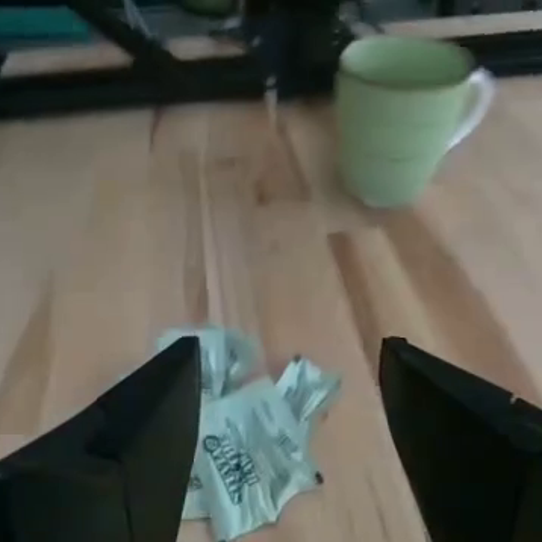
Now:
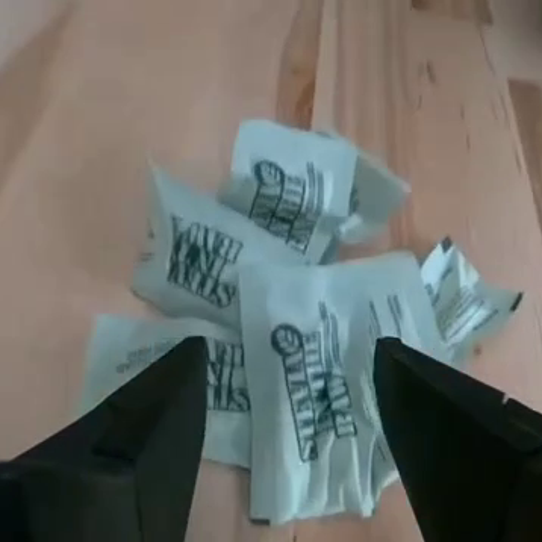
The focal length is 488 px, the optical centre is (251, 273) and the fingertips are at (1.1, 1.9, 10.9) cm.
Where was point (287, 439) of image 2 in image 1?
[223, 495]
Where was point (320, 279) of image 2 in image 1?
[223, 405]
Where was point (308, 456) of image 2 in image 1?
[237, 501]
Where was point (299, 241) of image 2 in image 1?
[207, 388]
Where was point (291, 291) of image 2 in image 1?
[209, 416]
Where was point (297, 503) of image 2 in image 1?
[237, 527]
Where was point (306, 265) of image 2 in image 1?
[214, 400]
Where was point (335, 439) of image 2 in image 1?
[248, 487]
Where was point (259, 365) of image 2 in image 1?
[201, 461]
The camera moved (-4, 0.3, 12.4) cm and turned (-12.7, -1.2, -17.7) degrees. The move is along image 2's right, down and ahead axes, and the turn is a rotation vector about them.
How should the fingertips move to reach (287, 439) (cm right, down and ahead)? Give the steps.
Same point in image 1: (223, 495)
Lens distortion: small
Corrected for the turn = (223, 495) rotated by (12.7, 1.2, 17.7) degrees = (189, 360)
Parallax in x = 189 - 287 = -98 px
Pixels from centre = 189 - 251 = -62 px
Depth = (focal length * move right - pixels from centre * move ahead) / parallax = (488 * (-4) - (-62) * 12.4) / (-98) = (-1952 - (-768.8)) / (-98) = -1183.2 / (-98) = 12.1 cm
Right of the camera = (x - centre x) * depth / focal length = (287 - 251) * 12.1 / 488 = 0.9 cm
Down from the camera = (y - centre y) * depth / focal length = (439 - 273) * 12.1 / 488 = 4.1 cm
Offset = (right, down, depth) - fingertips = (0.9, 4.1, 12.1) - (1.1, 1.9, 10.9) = (-0.2, 2.2, 1.2) cm
Between the fingers? no
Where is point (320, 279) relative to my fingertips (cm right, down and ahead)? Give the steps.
Same point in image 1: (223, 405)
Lens distortion: small
Corrected for the turn = (223, 405) rotated by (12.7, 1.2, 17.7) degrees = (213, 283)
Parallax in x = 213 - 320 = -107 px
Pixels from centre = 213 - 251 = -38 px
Depth = (focal length * move right - pixels from centre * move ahead) / parallax = (488 * (-4) - (-38) * 12.4) / (-107) = (-1952 - (-471.2)) / (-107) = -1480.8 / (-107) = 13.8 cm
Right of the camera = (x - centre x) * depth / focal length = (320 - 251) * 13.8 / 488 = 2.0 cm
Down from the camera = (y - centre y) * depth / focal length = (279 - 273) * 13.8 / 488 = 0.2 cm
Offset = (right, down, depth) - fingertips = (2.0, 0.2, 13.8) - (1.1, 1.9, 10.9) = (0.9, -1.7, 2.9) cm
Between the fingers? no
